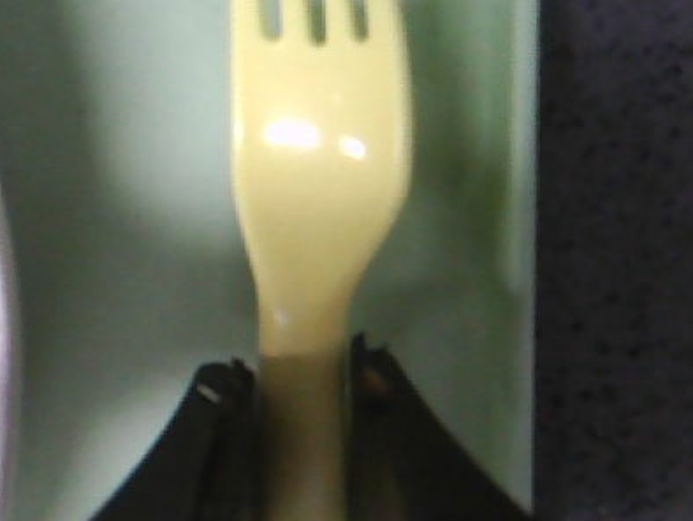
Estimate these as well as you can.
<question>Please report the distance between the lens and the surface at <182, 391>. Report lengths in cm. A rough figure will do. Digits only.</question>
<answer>14</answer>
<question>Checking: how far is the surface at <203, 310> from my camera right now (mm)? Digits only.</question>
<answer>140</answer>
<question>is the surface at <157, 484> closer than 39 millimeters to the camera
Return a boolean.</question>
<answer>False</answer>
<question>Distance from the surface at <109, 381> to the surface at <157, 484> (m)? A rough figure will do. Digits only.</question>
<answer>0.06</answer>
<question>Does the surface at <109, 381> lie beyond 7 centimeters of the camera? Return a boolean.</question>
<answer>True</answer>
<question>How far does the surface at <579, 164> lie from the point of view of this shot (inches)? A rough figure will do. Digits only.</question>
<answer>5</answer>
